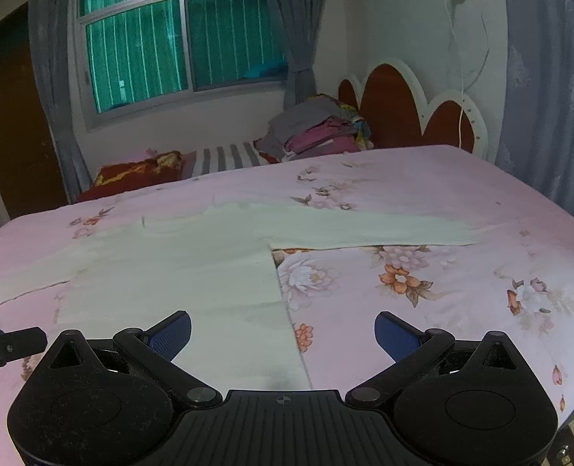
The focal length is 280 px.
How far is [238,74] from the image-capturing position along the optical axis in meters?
1.829

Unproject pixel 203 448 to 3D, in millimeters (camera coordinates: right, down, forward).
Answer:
(-15, 39, 38)

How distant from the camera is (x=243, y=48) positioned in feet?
5.694

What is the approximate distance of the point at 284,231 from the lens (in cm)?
45.5

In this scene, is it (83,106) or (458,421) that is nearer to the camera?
(458,421)

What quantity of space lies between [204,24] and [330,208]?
75.84 inches

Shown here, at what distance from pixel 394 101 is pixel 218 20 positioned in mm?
1390

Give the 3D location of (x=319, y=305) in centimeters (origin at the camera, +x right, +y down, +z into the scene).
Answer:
(3.7, 8.1, 30.7)

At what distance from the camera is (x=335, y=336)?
26.9cm

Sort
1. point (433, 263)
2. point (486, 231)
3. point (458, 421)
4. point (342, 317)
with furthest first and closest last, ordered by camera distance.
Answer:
point (486, 231), point (433, 263), point (342, 317), point (458, 421)

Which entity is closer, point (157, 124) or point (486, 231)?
point (486, 231)

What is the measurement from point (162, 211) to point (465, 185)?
697 millimetres

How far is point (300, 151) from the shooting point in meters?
1.466

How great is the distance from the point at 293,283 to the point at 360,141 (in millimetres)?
1315

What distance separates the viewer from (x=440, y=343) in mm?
75

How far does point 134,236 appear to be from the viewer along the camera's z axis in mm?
471

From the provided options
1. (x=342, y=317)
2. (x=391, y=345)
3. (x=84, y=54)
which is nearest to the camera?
(x=391, y=345)

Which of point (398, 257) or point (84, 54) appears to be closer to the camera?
point (398, 257)

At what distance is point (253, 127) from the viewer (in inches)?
77.54

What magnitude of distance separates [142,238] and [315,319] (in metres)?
0.351

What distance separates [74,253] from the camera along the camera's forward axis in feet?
1.438

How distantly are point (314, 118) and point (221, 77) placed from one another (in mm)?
850

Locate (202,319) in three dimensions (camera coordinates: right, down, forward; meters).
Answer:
(-0.095, 0.096, 0.292)
